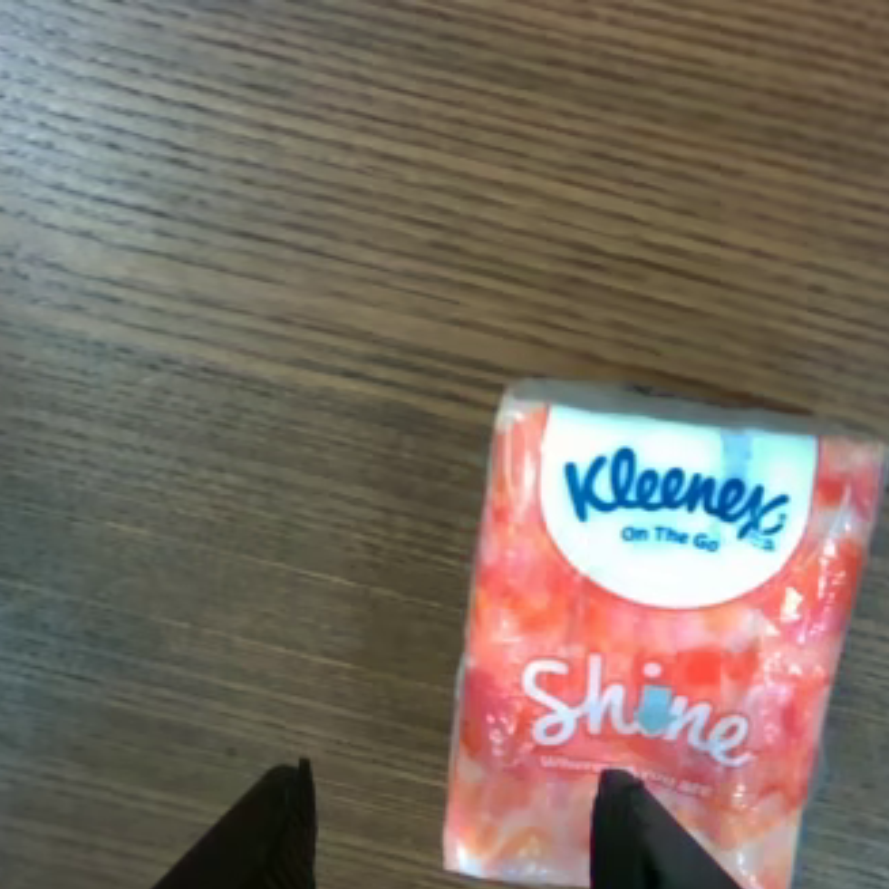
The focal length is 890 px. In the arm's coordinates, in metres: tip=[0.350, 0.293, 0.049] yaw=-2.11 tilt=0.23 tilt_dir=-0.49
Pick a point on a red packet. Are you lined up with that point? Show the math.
Red packet: pixel (681, 515)
Spot straight below the gripper: (453, 695)
Error right in the image ~ 0.030 m
Error up in the image ~ 0.026 m
Image right, in the arm's axes = (cos(yaw), sin(yaw)) = (cos(-2.11), sin(-2.11)) = (-0.513, -0.858)
Image up, in the arm's axes = (-sin(yaw), cos(yaw)) = (0.858, -0.513)
Move = error right * image right + error up * image up = 0.030 * (-0.513, -0.858) + 0.026 * (0.858, -0.513) = (0.007, -0.039) m
Goal = tip + move = (0.350, 0.293) + (0.007, -0.039) = (0.357, 0.254) m
Length of the move = sqrt(0.007**2 + (-0.039)**2) = 0.040 m
Lined up (within 0.02 m)? 0.040 >= 0.02, so no
